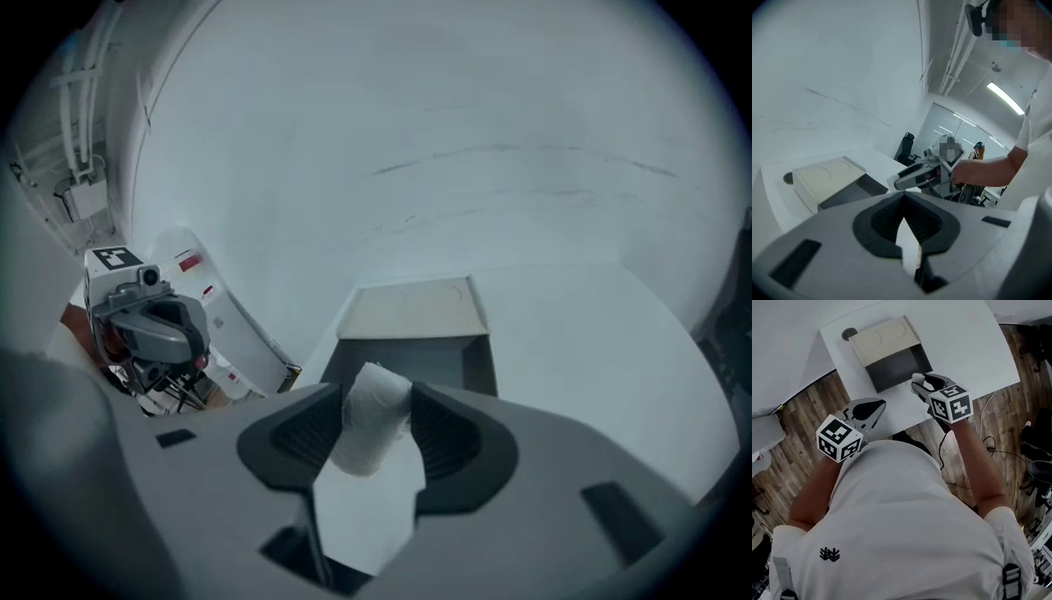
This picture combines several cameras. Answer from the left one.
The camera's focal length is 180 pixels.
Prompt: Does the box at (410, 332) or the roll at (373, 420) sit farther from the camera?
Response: the box

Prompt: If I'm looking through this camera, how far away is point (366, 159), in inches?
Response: around 13.4 in

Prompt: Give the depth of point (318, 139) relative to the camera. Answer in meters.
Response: around 0.328 m

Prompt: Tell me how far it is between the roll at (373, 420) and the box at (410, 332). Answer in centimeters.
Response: around 15.7 cm

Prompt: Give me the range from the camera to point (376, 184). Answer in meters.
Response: around 0.373 m

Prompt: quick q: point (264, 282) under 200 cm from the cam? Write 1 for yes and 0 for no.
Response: 1

